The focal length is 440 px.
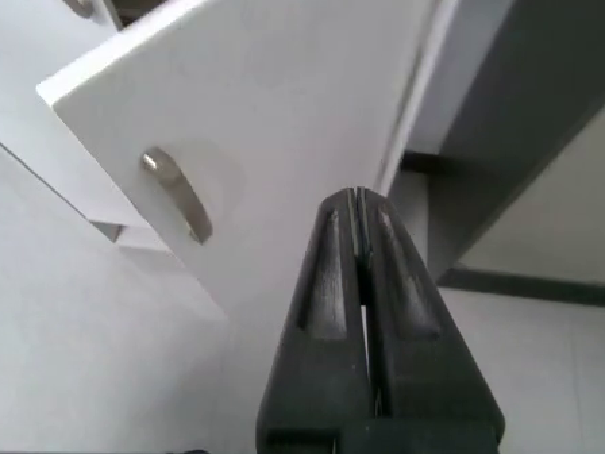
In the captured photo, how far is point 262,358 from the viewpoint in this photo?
0.95m

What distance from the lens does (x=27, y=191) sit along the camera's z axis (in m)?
1.05

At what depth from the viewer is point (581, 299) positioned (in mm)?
919

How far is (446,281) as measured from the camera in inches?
36.38

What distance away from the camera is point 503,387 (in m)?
0.91
